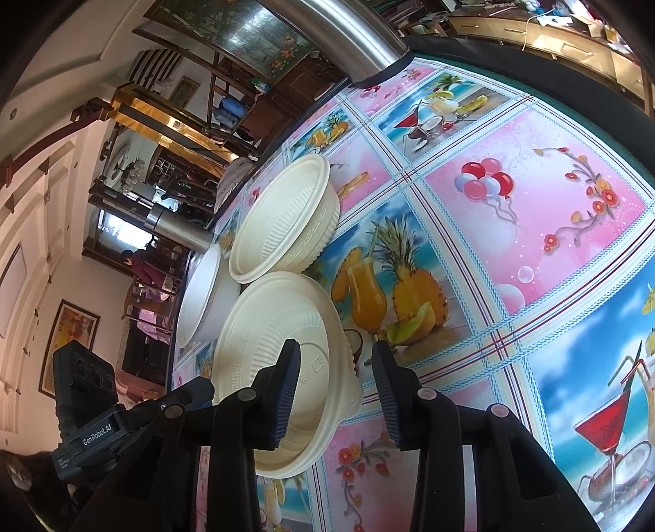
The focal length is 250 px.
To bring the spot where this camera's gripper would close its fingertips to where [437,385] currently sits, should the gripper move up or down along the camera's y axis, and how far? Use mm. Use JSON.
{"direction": "down", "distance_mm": 20}

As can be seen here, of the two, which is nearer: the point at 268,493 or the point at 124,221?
the point at 268,493

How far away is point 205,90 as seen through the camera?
315.5 cm

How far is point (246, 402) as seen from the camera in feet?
0.239

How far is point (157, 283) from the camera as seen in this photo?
245.9 centimetres

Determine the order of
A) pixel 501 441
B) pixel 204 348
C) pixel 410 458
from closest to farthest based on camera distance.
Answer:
pixel 501 441
pixel 410 458
pixel 204 348

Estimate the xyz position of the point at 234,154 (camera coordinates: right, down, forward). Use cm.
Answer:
(-130.6, -166.4, 281.7)

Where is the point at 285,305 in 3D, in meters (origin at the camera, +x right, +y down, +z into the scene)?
(-0.038, 0.019, 0.196)

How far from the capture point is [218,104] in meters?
2.490

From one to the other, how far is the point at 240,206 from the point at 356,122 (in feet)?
1.031

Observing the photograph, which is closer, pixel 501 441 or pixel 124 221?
pixel 501 441

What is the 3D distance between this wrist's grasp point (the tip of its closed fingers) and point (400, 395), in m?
0.057

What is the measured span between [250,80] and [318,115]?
2862mm

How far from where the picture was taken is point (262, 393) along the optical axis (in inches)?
3.15

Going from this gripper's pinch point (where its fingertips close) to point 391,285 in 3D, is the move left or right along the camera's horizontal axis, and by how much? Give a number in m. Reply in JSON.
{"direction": "right", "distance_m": 0.037}

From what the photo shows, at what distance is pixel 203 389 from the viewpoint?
143mm

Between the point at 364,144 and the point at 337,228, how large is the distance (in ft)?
0.390

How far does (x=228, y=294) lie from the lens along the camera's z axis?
11.24 inches

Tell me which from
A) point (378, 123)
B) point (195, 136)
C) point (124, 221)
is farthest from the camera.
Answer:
point (124, 221)

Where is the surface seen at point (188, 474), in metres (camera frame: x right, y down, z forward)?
(-0.041, 0.054, 0.045)

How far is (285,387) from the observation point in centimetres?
8.7

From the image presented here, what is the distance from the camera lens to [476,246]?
0.434ft

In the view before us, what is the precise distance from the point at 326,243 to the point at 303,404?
0.136 meters

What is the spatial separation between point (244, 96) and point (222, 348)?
332.6 cm

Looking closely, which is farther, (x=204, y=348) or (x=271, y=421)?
(x=204, y=348)

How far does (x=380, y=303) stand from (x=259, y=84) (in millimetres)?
3206

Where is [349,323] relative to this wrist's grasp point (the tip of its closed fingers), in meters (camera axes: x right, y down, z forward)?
(0.010, -0.006, 0.050)
